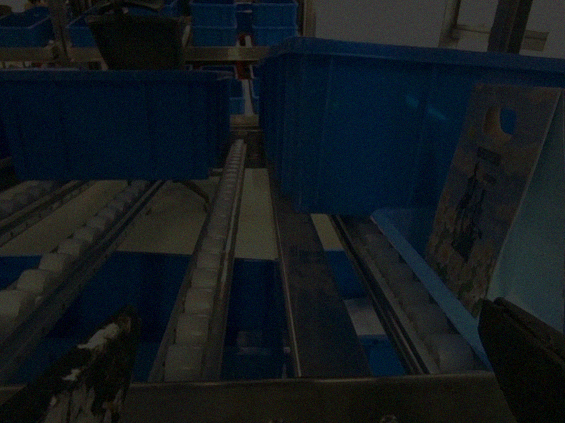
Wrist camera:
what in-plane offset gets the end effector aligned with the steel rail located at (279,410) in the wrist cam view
Left: 8 millimetres / down: 105 millimetres.
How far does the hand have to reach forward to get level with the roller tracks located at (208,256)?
257 millimetres.
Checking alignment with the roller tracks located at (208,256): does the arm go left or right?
Left.
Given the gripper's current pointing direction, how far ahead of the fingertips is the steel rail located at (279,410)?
49 millimetres.
